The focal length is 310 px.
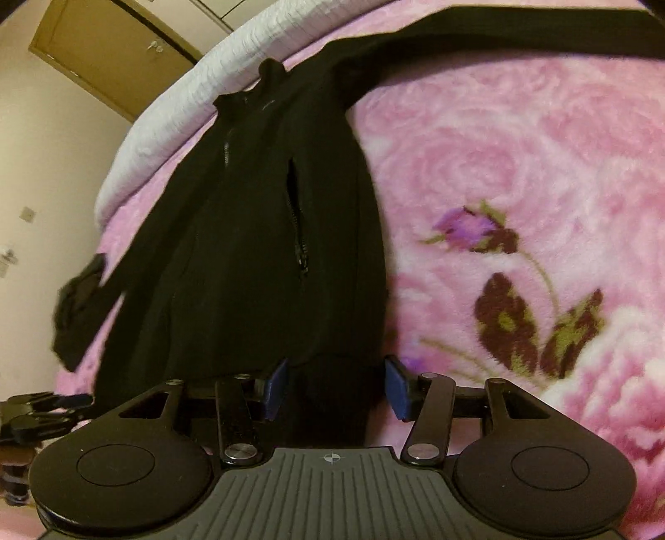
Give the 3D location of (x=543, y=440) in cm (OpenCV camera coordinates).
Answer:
(5.0, 3.3, 5.2)

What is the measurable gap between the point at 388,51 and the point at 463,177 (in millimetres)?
219

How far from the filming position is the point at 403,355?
15.6 centimetres

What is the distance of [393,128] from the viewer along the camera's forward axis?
239 millimetres

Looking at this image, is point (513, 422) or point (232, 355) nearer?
point (513, 422)

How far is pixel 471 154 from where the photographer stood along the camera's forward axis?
0.18 metres

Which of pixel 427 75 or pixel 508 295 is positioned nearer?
pixel 508 295

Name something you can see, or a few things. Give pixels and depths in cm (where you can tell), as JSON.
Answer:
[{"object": "pink rose-patterned blanket", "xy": [519, 187], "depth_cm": 15.2}, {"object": "jacket", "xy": [257, 231]}, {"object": "brown door", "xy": [103, 45]}, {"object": "white quilt", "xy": [188, 91], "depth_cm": 70.6}]

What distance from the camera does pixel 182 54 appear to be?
1.61m

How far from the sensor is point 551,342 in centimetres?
11.5

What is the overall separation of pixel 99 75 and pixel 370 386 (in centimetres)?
303.7

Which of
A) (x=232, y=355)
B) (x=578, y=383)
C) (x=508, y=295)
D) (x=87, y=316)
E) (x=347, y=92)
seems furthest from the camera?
(x=87, y=316)

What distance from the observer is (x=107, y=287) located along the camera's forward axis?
0.57 metres

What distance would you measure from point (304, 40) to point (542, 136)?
65.5 centimetres

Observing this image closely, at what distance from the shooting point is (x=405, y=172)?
21.1 centimetres

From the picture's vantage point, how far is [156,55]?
1.59m

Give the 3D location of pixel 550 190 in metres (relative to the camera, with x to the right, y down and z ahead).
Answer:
(0.131, -0.059, 0.138)

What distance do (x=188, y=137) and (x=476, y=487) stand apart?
3.188ft
